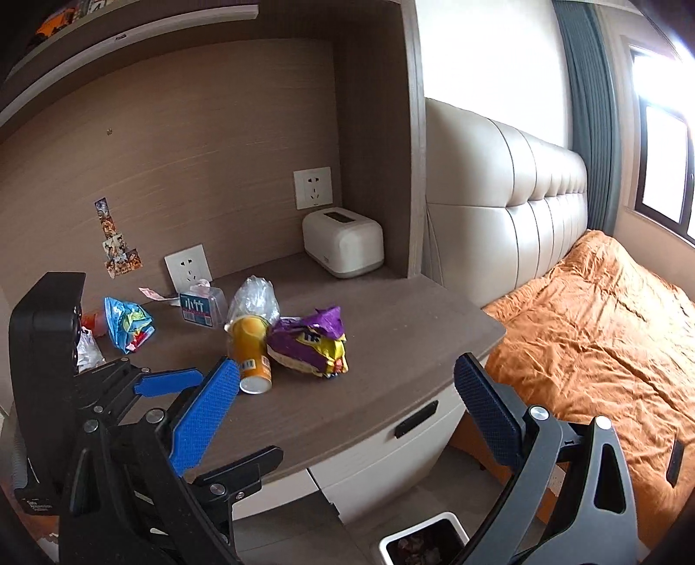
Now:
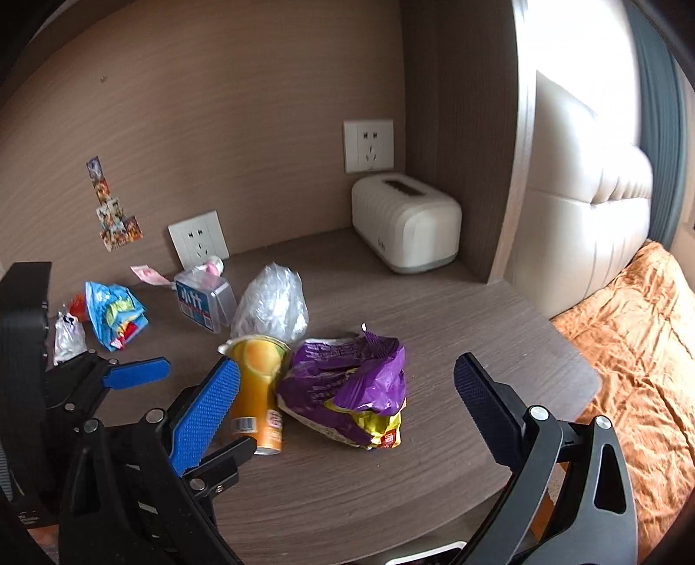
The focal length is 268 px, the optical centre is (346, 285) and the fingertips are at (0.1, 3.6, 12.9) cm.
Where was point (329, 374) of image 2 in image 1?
[297, 329]
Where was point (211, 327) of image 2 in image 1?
[211, 324]
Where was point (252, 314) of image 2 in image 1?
[241, 309]
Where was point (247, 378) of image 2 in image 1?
[245, 339]
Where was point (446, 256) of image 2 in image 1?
[374, 262]
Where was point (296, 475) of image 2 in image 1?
[283, 400]
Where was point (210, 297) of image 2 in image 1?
[210, 300]
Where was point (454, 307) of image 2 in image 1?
[382, 294]
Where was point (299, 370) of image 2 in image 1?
[278, 330]
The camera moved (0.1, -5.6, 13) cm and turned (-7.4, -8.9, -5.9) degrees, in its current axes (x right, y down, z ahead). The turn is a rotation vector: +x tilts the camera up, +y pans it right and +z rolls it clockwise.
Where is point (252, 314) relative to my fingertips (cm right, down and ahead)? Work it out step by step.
In image 1: (241, 309)
Lens distortion: small
With the camera's turn undone = (241, 309) rotated by (7.4, 8.9, 5.9) degrees = (287, 266)
Shift in y = 266 - 314 = -48 px
Pixels from centre = 266 - 285 = -19 px
Depth = (focal length × move down - pixels from centre × move ahead) / shift = (268 × (-5.6) - (-19) × 13) / (-48) = (-1500.8 - (-247)) / (-48) = -1253.8 / (-48) = 26.1 cm
Right of the camera ≈ -9.7 cm
Down from the camera ≈ 2.9 cm
From the fingertips = (right, down, depth) - fingertips = (-9.7, 2.9, 26.1) - (0.1, 3.6, 12.9) = (-9.8, -0.7, 13.2) cm
Would closing now pinch that exact spot? no
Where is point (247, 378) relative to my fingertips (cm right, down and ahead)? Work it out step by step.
In image 1: (245, 339)
Lens distortion: small
With the camera's turn undone = (245, 339) rotated by (7.4, 8.9, 5.9) degrees = (288, 294)
Shift in y = 294 - 378 = -84 px
Pixels from centre = 294 - 285 = 9 px
Depth = (focal length × move down - pixels from centre × move ahead) / shift = (268 × (-5.6) - 9 × 13) / (-84) = (-1500.8 - 117) / (-84) = -1617.8 / (-84) = 19.3 cm
Right of the camera ≈ -7.9 cm
Down from the camera ≈ 7.4 cm
From the fingertips = (right, down, depth) - fingertips = (-7.9, 7.4, 19.3) - (0.1, 3.6, 12.9) = (-8.0, 3.8, 6.4) cm
Would closing now pinch that exact spot? no
